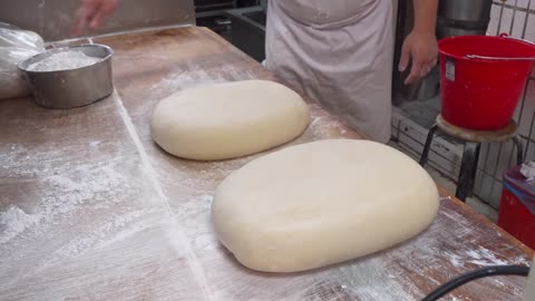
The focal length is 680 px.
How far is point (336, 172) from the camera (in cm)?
146.1
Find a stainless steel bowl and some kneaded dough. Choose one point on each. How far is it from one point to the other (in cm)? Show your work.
Stainless steel bowl: at (71, 78), depth ≈ 189.6 cm
Kneaded dough: at (321, 204), depth ≈ 138.7 cm
Offset across the image ≈ 72.4 cm
Depth offset = 189.6 − 138.7 = 50.9 cm
Straight-line distance = √(offset across the image² + depth offset²) = √(72.4² + 50.9²) = 88.5 cm
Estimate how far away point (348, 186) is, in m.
1.42
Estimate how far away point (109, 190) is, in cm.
157.7
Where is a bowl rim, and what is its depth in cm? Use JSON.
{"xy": [62, 49], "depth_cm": 205.9}
